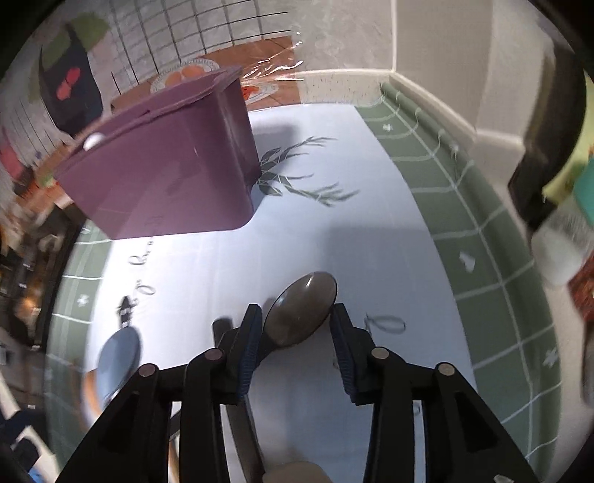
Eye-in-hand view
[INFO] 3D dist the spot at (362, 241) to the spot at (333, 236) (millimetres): 21
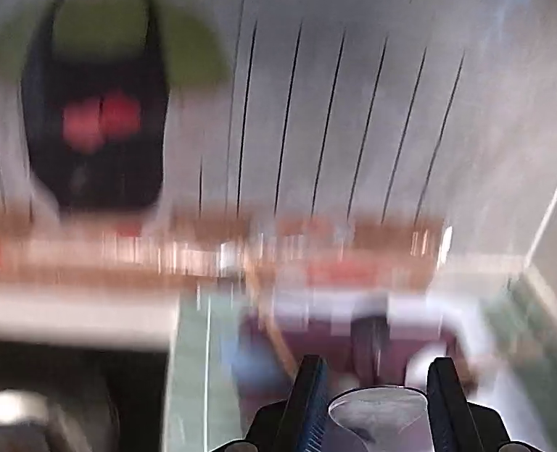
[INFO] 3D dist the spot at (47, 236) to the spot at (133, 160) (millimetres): 155
